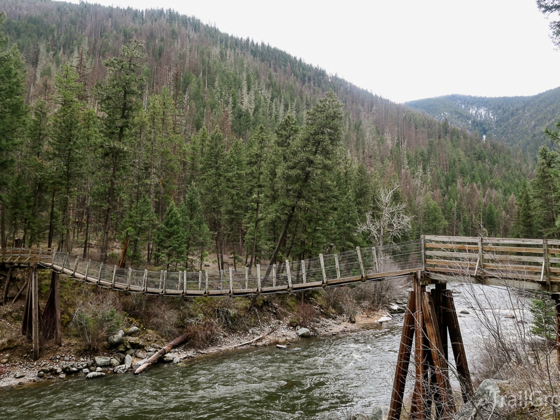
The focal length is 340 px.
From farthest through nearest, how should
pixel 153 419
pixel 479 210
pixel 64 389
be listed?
pixel 479 210 → pixel 64 389 → pixel 153 419

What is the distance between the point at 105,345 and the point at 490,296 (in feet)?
93.0

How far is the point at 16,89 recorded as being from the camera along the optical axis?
21714 mm

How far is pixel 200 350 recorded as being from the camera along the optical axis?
17.9 metres

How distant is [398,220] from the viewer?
27340 mm

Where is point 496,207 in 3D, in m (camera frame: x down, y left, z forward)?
(-0.60, -49.72, 76.17)

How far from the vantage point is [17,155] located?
96.1 ft

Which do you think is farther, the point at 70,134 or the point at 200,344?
the point at 70,134

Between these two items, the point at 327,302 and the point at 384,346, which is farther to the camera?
the point at 327,302

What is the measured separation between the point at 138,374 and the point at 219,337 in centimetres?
536

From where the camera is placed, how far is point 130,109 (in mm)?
21183

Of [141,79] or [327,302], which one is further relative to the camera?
[327,302]

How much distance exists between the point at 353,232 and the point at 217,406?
22.3 meters

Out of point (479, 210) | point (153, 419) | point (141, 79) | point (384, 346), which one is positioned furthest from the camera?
point (479, 210)

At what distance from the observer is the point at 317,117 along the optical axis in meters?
20.0

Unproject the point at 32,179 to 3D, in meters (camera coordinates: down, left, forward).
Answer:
(-2.36, 19.29, 27.05)

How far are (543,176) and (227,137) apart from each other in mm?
41365

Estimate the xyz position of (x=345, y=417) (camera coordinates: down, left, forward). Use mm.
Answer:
(6108, -1923, 9906)

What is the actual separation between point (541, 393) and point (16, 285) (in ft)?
72.4

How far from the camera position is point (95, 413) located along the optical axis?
11100 millimetres

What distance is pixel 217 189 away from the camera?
3101 centimetres

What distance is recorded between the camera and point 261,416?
10.9 m

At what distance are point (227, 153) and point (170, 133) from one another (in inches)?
252
